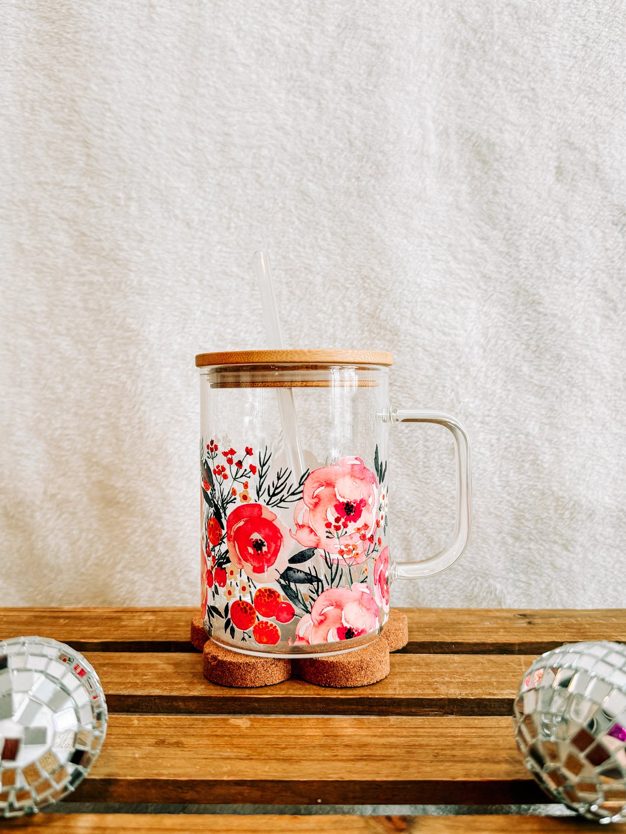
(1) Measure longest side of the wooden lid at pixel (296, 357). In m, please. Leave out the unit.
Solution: 0.082
